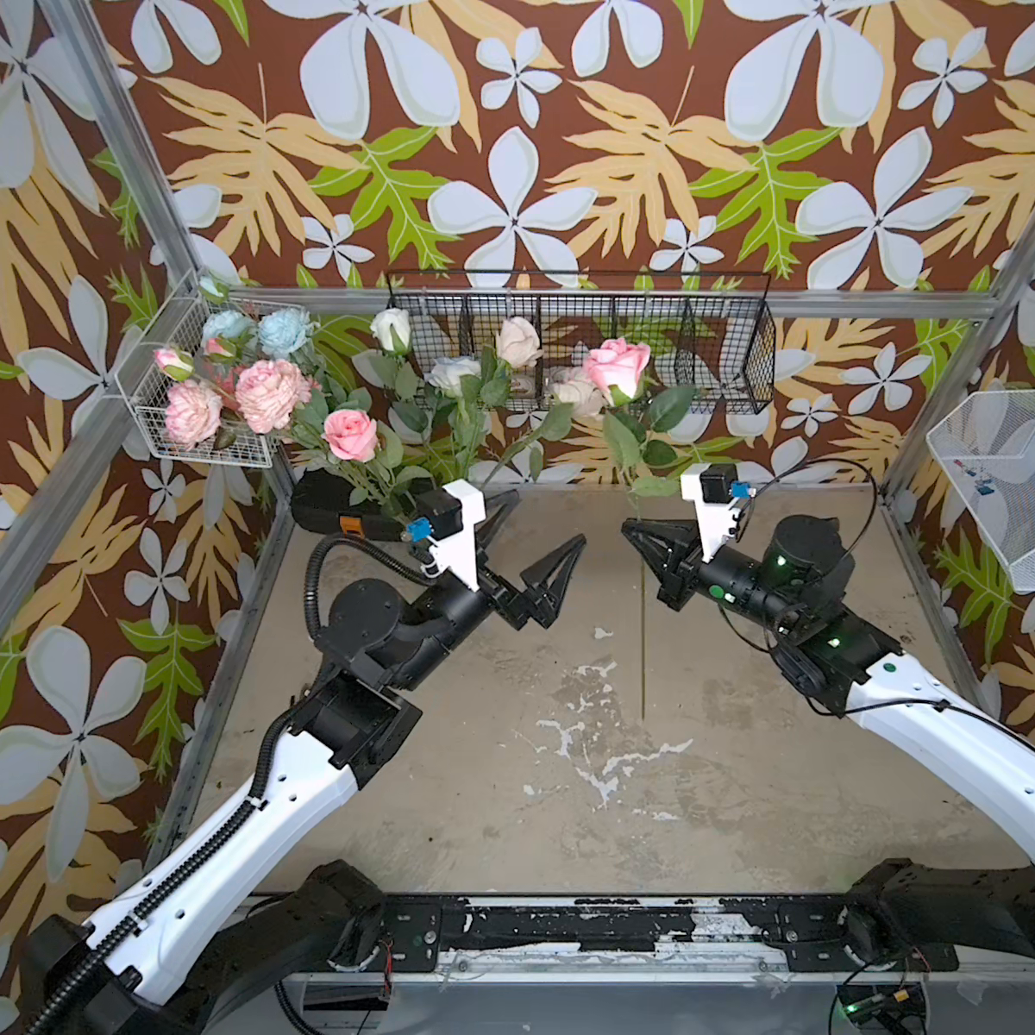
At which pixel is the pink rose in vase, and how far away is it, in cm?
(354, 435), 64.7 cm
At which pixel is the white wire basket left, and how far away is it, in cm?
(212, 380), 63.4 cm
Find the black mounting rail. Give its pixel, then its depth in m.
(396, 932), 0.755 m
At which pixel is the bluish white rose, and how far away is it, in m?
(446, 373), 0.816 m
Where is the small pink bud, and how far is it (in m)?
(174, 363), 0.584 m
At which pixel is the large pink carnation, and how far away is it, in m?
(269, 392), 0.624 m
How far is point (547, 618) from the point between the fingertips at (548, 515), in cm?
10.3
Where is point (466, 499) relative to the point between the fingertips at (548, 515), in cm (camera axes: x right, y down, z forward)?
-6.5, -0.7, -9.4
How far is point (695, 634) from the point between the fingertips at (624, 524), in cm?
14.0
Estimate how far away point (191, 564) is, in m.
0.952
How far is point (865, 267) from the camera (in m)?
0.931
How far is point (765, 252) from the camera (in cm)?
90.9
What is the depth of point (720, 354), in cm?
103.1
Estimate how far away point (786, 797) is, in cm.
86.5
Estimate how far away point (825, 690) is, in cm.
56.4
